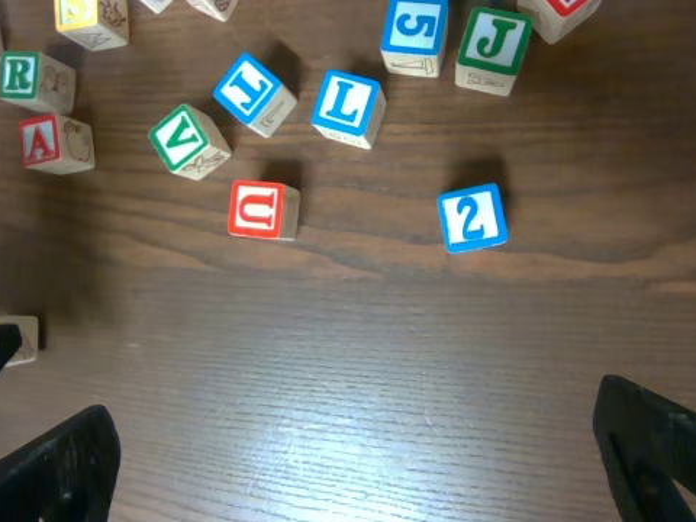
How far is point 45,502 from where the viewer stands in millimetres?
74

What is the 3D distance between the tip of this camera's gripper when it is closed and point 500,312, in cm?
18.4

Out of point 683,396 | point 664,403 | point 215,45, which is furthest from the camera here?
point 215,45

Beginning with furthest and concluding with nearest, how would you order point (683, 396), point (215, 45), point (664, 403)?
point (215, 45) > point (683, 396) > point (664, 403)

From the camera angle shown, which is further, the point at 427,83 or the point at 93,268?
the point at 93,268

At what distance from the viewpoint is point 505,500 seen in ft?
0.848

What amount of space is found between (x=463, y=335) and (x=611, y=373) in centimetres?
7.7

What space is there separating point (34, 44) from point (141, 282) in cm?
18.5

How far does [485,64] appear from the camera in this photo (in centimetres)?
22.9

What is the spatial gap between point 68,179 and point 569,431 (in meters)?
0.346

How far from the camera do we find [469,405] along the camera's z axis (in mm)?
262

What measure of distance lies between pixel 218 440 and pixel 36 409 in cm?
13.8

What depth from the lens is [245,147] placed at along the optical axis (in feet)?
0.943

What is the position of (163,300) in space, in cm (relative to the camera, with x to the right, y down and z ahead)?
(-11.9, 2.6, 30.0)

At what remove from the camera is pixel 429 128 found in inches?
10.42

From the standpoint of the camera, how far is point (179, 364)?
298 mm

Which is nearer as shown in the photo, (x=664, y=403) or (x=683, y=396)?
(x=664, y=403)

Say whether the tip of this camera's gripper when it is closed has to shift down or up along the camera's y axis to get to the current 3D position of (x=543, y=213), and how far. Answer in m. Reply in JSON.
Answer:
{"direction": "up", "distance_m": 0.060}

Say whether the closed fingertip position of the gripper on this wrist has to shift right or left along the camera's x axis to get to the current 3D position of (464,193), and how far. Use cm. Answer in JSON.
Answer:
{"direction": "right", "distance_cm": 5.9}

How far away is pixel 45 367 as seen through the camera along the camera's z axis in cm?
31.9

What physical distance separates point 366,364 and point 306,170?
0.391 ft

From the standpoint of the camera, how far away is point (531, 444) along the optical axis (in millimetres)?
255

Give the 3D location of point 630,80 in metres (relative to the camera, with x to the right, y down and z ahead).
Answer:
(0.146, -0.094, 0.244)

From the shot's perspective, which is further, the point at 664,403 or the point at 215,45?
the point at 215,45

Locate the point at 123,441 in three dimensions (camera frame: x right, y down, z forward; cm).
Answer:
(-14.8, 11.9, 30.7)

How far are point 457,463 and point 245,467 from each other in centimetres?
12.8

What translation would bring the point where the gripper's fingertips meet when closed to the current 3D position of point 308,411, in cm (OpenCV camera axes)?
(-2.2, 5.5, 18.6)
